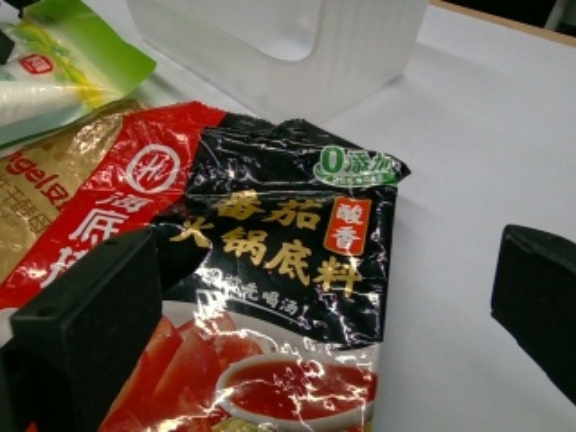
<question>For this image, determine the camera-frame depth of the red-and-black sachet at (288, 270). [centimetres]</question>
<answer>14.9 centimetres</answer>
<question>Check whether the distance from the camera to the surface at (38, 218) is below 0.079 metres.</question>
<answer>No</answer>
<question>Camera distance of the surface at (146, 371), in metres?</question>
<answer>0.118 metres</answer>
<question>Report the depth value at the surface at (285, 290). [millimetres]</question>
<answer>144 millimetres</answer>
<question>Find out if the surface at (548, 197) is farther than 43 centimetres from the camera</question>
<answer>No</answer>
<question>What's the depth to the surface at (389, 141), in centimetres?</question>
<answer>25.4 centimetres</answer>
